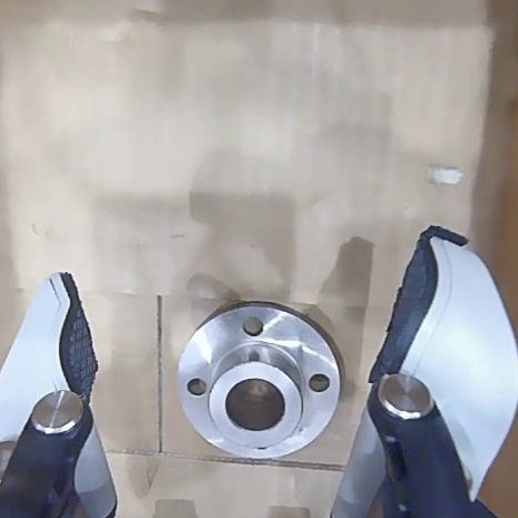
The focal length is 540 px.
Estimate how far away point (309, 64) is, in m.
0.17
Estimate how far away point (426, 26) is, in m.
0.16
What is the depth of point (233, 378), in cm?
17.4
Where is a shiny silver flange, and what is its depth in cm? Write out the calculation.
Location: (256, 371)
Edge pixels: (178, 380), (339, 380)
Size in pixels = 339 − 178 = 161 px
Physical size ≈ 5.5 cm
Depth = focal length × physical size / size in pixels = 540 × 5.5 / 161 = 18.4 cm
